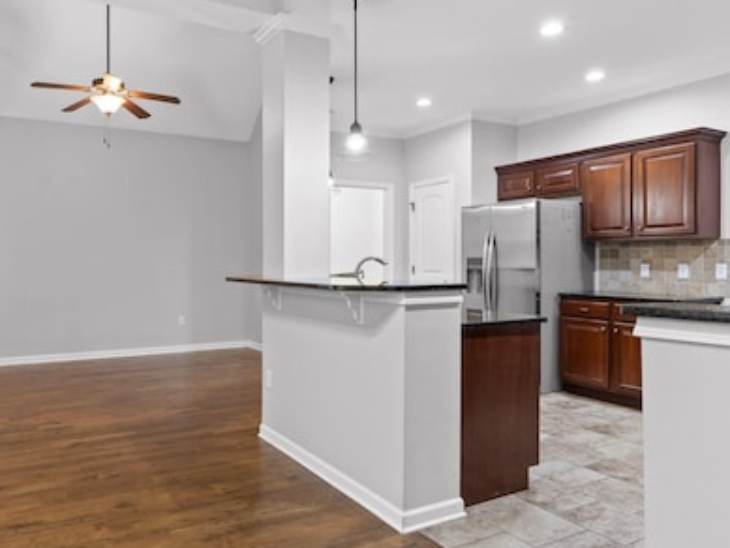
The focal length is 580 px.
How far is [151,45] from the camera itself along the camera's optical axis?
5802 millimetres

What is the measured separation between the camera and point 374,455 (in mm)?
2869

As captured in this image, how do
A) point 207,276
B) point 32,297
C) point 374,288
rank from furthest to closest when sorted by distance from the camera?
point 207,276 → point 32,297 → point 374,288

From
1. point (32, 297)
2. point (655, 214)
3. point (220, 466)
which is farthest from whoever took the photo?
point (32, 297)

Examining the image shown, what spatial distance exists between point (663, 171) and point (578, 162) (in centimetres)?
81

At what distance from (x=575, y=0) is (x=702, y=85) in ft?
6.72

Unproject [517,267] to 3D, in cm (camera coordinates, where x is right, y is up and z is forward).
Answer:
(137, 6, 557)

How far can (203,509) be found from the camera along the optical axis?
109 inches

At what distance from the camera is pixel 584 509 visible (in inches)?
118

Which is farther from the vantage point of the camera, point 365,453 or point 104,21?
point 104,21

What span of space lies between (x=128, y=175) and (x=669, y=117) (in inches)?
223

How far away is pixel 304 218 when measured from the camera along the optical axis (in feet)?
12.3

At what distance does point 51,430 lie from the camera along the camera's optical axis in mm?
3874

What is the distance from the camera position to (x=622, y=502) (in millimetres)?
3106

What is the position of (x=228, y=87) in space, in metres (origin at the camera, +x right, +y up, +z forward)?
(-1.63, 2.20, 6.65)

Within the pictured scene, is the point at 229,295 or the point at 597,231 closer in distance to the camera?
the point at 597,231

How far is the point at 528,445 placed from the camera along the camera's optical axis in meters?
3.24

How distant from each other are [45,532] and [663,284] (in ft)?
16.9

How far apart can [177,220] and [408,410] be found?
17.1 feet

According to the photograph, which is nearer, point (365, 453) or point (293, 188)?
point (365, 453)

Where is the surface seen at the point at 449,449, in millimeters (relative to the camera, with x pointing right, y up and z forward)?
(384, -830, 2838)

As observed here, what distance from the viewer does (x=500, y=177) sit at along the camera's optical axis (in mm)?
6752

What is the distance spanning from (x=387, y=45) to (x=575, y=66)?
1.68m
